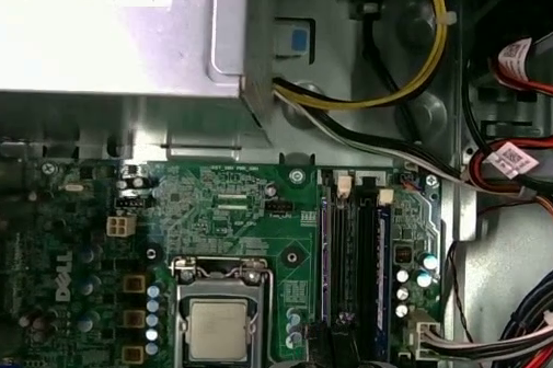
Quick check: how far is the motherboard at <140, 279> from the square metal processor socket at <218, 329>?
48 mm
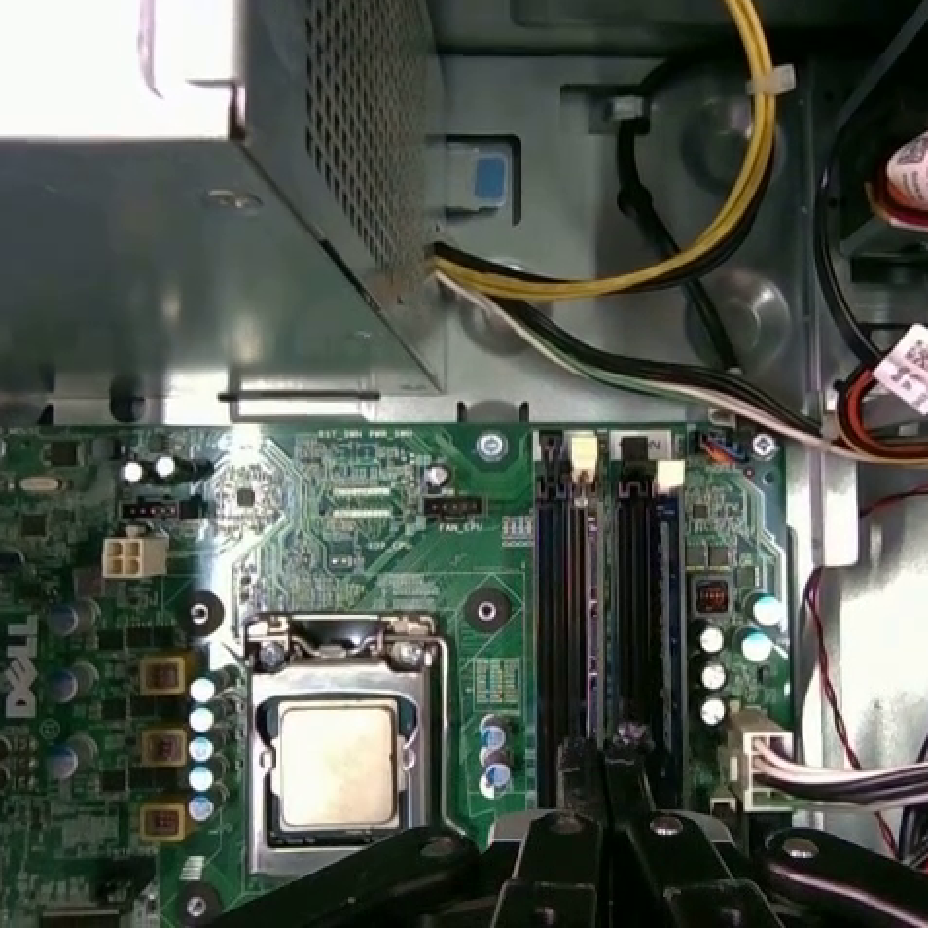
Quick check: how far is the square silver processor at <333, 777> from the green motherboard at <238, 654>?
41 mm
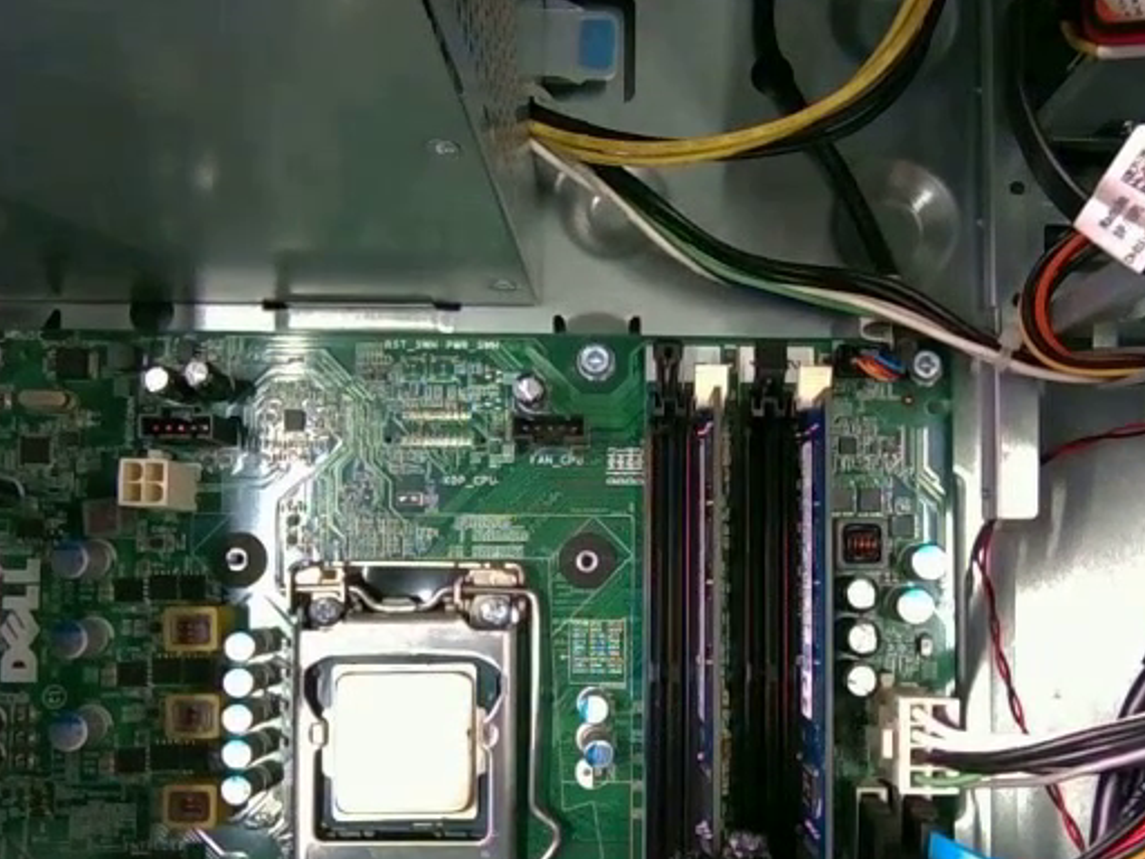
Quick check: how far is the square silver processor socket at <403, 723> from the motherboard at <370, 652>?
17 mm
